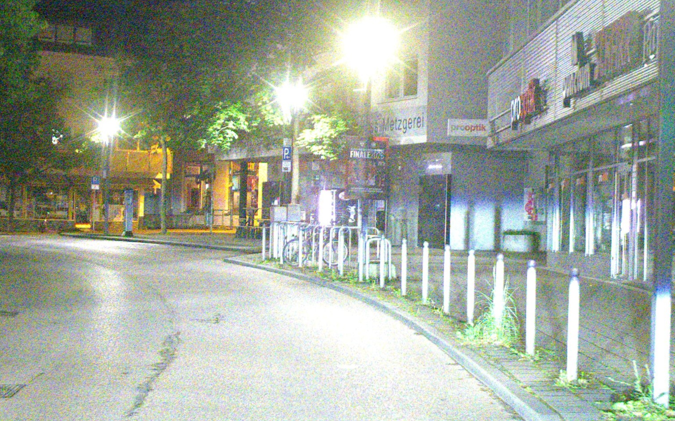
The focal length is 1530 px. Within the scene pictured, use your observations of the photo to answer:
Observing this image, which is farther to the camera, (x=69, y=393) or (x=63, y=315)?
(x=63, y=315)

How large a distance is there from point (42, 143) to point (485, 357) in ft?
204

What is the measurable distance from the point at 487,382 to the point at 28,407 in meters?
3.99

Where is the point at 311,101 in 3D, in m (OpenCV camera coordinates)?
(-0.79, -3.29, 46.47)

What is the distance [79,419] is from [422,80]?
43695 mm

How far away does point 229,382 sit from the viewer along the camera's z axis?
13330 millimetres

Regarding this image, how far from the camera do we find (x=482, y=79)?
47078 millimetres

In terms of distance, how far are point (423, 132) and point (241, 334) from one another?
97.2 ft

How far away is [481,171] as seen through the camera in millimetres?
47340

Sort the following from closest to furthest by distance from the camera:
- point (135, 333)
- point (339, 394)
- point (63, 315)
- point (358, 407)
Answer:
point (358, 407), point (339, 394), point (135, 333), point (63, 315)

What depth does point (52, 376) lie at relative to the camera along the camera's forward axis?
13910mm

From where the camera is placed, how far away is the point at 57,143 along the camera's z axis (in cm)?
7574

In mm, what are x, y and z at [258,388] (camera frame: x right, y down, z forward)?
(-657, 1482, 12840)

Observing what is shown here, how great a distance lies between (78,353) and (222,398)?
420 centimetres

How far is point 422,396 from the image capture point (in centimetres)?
1241

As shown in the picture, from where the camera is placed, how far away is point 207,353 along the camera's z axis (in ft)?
52.8

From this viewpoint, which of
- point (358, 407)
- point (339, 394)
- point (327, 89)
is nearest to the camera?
point (358, 407)

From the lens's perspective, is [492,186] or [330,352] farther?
[492,186]

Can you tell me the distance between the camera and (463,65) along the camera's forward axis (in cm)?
4679

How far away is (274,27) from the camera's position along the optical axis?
4679cm

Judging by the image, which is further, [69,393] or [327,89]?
[327,89]

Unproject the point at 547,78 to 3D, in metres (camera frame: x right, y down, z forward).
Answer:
(4.16, -2.60, 30.33)

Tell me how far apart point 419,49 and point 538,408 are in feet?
123
